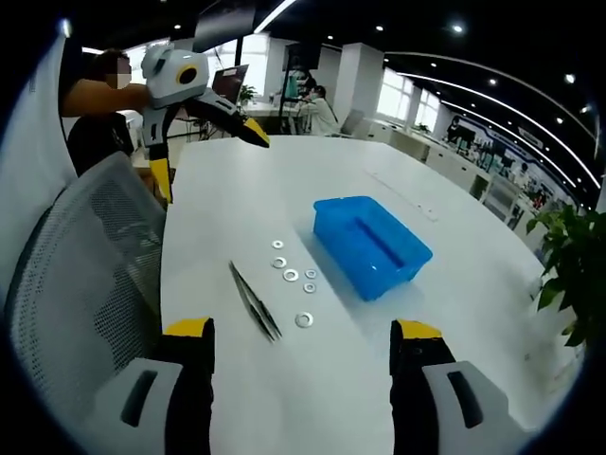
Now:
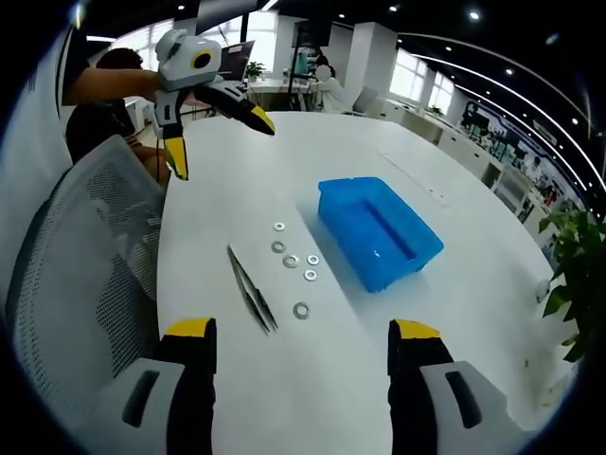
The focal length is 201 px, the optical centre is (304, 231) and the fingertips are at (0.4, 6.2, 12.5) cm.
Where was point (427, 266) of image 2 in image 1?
[418, 275]
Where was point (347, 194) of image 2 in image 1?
[341, 213]
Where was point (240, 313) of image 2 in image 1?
[245, 323]
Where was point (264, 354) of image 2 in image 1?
[267, 362]
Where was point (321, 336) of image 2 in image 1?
[322, 344]
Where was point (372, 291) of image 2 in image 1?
[368, 300]
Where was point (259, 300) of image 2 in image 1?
[263, 311]
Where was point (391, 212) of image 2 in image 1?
[382, 228]
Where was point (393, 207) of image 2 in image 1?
[384, 222]
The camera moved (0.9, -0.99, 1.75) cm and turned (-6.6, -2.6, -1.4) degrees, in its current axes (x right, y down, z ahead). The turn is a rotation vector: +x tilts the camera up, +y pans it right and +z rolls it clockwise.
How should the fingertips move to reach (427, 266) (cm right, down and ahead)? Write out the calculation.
Match in image 1: (418, 275)
Lens distortion: too large to triangulate
Depth ~ 26.8 cm
Right of the camera ~ 19.2 cm
Down from the camera ~ 5.4 cm
Offset = (right, down, depth) - fingertips = (19.2, 5.4, 26.8) - (0.4, 6.2, 12.5) = (18.8, -0.8, 14.3) cm
Is that point where the fingertips would close? no
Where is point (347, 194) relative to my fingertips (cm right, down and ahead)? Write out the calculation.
Match in image 1: (341, 213)
Lens distortion: small
Corrected for the turn = (341, 213) rotated by (6.6, 2.6, 1.4) degrees = (352, 190)
Shift in x = 352 - 347 = 5 px, too small to triangulate
Depth ~ 31.9 cm
Right of the camera ~ 7.1 cm
Down from the camera ~ -6.1 cm
Offset = (right, down, depth) - fingertips = (7.1, -6.1, 31.9) - (0.4, 6.2, 12.5) = (6.7, -12.3, 19.4) cm
Is that point where the fingertips would close? no
